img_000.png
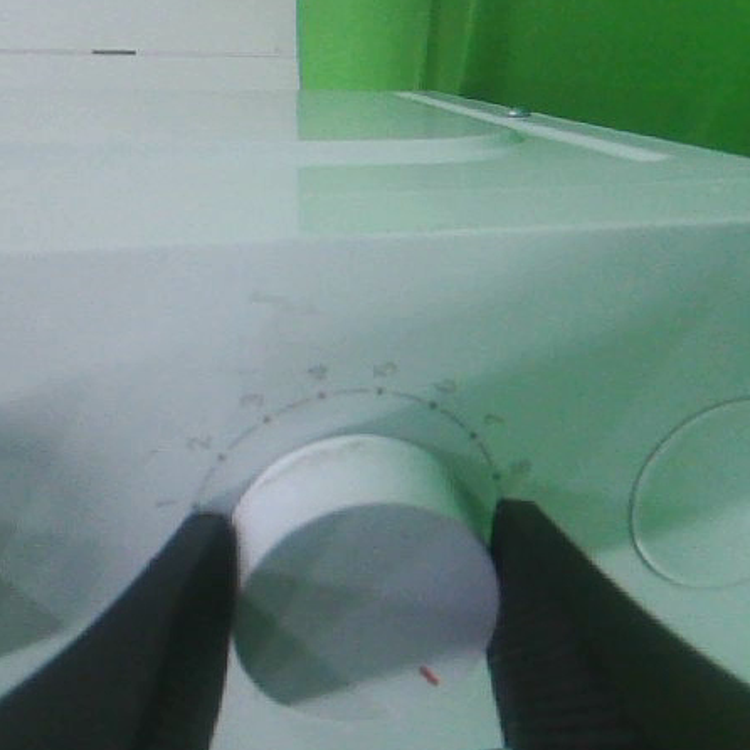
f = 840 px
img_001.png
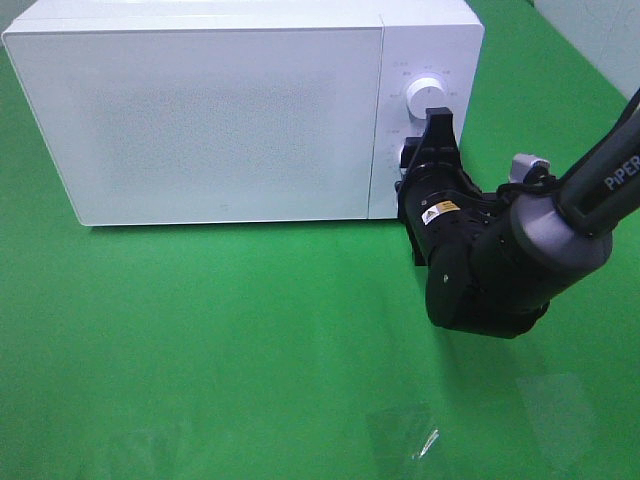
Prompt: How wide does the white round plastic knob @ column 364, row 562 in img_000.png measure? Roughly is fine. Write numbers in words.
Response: three centimetres

